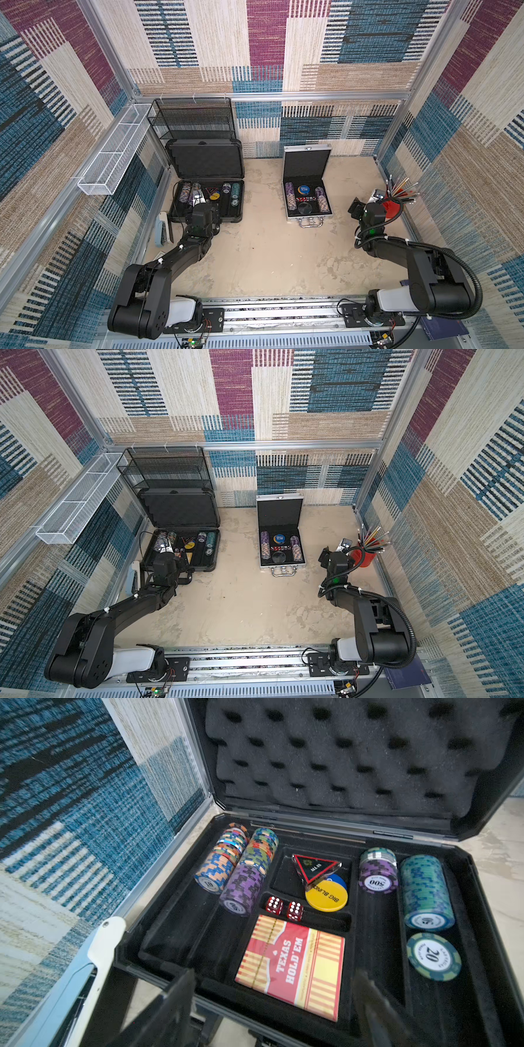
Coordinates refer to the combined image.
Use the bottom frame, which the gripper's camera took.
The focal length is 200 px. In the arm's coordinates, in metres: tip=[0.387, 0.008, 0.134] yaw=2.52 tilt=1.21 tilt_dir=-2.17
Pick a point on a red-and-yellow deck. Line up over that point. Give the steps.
Red-and-yellow deck: at (294, 968)
Going straight down, the gripper lands at: (283, 1008)
Offset right in the picture ≈ 0.011 m
Offset up in the picture ≈ 0.030 m
Picture right, in the arm's axes = (cos(yaw), sin(yaw)) = (cos(2.52), sin(2.52)) = (-0.813, 0.582)
Picture up, in the arm's axes = (-sin(yaw), cos(yaw)) = (-0.582, -0.813)
Move = offset right * picture right + offset up * picture up = 0.011 * (-0.813, 0.582) + 0.030 * (-0.582, -0.813) = (-0.026, -0.018) m
Target = tip + move = (0.387, 0.008) + (-0.026, -0.018) = (0.361, -0.010) m
Distance to move = sqrt((-0.026)^2 + (-0.018)^2) = 0.032 m
Already lined up (within 0.02 m)? 0.032 >= 0.02, so no
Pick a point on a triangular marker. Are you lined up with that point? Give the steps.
Triangular marker: at (315, 868)
Going straight down, the gripper lands at: (283, 1008)
Offset right in the picture ≈ 0.044 m
Offset up in the picture ≈ 0.139 m
Picture right, in the arm's axes = (cos(yaw), sin(yaw)) = (cos(2.52), sin(2.52)) = (-0.813, 0.582)
Picture up, in the arm's axes = (-sin(yaw), cos(yaw)) = (-0.582, -0.813)
Move = offset right * picture right + offset up * picture up = 0.044 * (-0.813, 0.582) + 0.139 * (-0.582, -0.813) = (-0.117, -0.087) m
Target = tip + move = (0.387, 0.008) + (-0.117, -0.087) = (0.270, -0.079) m
Distance to move = sqrt((-0.117)^2 + (-0.087)^2) = 0.146 m
Lined up (within 0.02 m)? 0.146 >= 0.02, so no
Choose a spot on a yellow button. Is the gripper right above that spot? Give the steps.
Yellow button: at (326, 895)
Going straight down, the gripper lands at: (283, 1008)
Offset right in the picture ≈ 0.052 m
Offset up in the picture ≈ 0.100 m
Picture right, in the arm's axes = (cos(yaw), sin(yaw)) = (cos(2.52), sin(2.52)) = (-0.813, 0.582)
Picture up, in the arm's axes = (-sin(yaw), cos(yaw)) = (-0.582, -0.813)
Move = offset right * picture right + offset up * picture up = 0.052 * (-0.813, 0.582) + 0.100 * (-0.582, -0.813) = (-0.100, -0.051) m
Target = tip + move = (0.387, 0.008) + (-0.100, -0.051) = (0.287, -0.043) m
Distance to move = sqrt((-0.100)^2 + (-0.051)^2) = 0.112 m
Lined up (within 0.02 m)? 0.112 >= 0.02, so no
